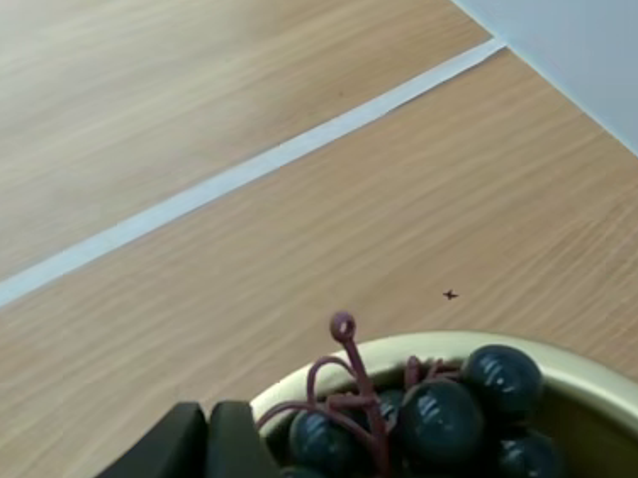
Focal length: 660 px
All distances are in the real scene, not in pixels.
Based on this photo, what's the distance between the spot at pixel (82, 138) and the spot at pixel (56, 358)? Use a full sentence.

From the spot at pixel (82, 138) to the spot at pixel (56, 358) it is 12.0 cm.

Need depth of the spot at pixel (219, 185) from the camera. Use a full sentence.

The camera is separated from the spot at pixel (219, 185) by 30.7 cm.

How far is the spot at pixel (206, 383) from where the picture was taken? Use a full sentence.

The spot at pixel (206, 383) appears at a camera distance of 25.3 cm.

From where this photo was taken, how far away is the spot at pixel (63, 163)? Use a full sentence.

In camera coordinates, the spot at pixel (63, 163) has a depth of 31.8 cm.

